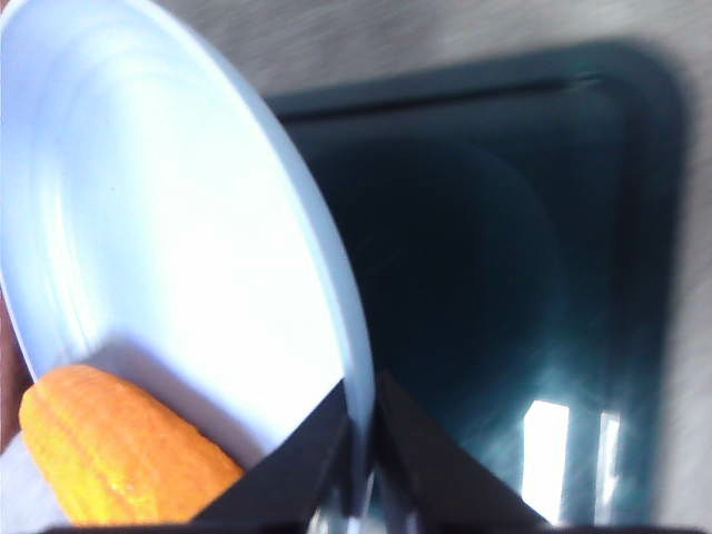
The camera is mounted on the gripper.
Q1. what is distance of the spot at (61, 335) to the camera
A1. Around 212 millimetres.

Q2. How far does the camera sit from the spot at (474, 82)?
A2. About 168 millimetres.

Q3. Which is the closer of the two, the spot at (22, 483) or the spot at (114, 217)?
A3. The closer one is the spot at (114, 217).

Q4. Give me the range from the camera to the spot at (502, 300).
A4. The camera is 165 millimetres from the spot at (502, 300).

